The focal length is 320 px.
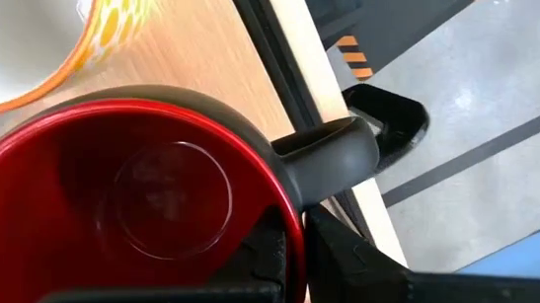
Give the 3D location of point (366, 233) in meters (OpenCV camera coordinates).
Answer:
(0.084, 0.071, 0.277)

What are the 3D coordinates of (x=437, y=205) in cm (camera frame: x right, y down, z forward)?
(67.6, 22.0, 129.5)

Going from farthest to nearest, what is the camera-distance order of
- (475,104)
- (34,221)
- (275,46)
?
(475,104)
(275,46)
(34,221)

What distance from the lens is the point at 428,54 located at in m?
1.110

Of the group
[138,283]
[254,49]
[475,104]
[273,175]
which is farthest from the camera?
[475,104]

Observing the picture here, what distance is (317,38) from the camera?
9.33 inches

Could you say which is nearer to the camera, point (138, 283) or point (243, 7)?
point (138, 283)

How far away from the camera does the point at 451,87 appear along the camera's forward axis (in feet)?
3.786

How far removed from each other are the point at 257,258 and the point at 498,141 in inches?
57.85

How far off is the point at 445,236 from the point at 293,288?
4.903 ft

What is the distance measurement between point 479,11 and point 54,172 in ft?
4.361

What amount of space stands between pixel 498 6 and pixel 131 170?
4.423 ft

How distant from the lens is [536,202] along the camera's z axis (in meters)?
1.355

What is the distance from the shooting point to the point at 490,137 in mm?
1235

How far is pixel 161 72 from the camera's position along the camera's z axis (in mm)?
191

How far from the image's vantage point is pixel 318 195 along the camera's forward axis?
10.6 cm

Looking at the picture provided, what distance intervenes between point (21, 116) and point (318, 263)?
7.90 inches

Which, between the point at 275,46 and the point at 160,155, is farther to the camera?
the point at 275,46

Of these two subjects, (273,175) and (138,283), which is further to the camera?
(138,283)

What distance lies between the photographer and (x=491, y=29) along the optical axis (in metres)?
1.110

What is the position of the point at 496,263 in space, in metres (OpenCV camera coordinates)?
(1.009, 0.499, 1.422)

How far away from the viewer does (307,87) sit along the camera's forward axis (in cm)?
22.9

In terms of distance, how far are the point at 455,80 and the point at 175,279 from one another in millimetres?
1265
